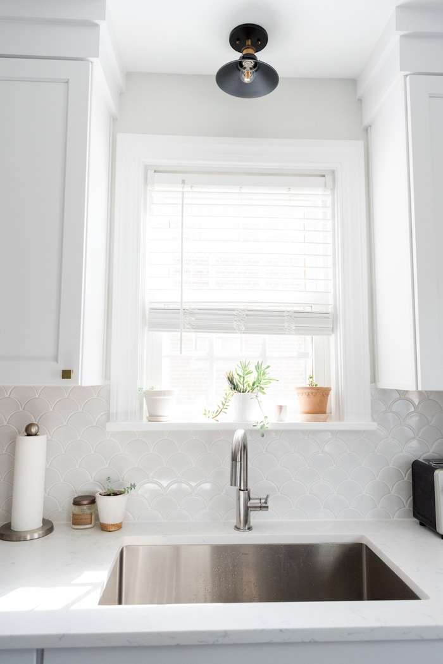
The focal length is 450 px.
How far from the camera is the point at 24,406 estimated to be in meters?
1.63

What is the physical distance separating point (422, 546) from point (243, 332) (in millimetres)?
925

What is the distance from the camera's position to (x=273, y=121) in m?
1.81

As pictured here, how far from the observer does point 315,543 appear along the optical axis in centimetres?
154

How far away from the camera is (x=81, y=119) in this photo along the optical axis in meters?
1.39

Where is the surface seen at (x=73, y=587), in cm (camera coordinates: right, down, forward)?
(-37, 64, 113)

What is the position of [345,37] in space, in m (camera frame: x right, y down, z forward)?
(0.44, -1.04, 1.60)

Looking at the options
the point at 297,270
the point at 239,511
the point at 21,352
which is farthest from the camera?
the point at 297,270

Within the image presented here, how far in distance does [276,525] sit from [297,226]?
1.16 meters

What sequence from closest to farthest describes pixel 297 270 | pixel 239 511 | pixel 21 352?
1. pixel 21 352
2. pixel 239 511
3. pixel 297 270

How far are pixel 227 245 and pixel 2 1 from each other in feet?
3.46

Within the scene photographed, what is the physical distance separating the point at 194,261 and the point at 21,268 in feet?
2.26

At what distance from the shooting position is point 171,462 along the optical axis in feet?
5.44

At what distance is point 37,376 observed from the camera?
1318 mm

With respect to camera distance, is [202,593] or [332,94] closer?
[202,593]

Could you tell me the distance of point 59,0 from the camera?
1401 mm

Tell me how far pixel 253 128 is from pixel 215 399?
1087 millimetres

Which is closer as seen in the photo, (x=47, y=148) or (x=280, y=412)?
(x=47, y=148)

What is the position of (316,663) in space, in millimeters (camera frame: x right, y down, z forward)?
(206, 718, 985)

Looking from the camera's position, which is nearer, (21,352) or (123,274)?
(21,352)

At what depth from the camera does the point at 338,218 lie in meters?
1.80

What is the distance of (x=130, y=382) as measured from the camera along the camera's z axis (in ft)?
5.51

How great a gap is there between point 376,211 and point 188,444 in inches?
44.4
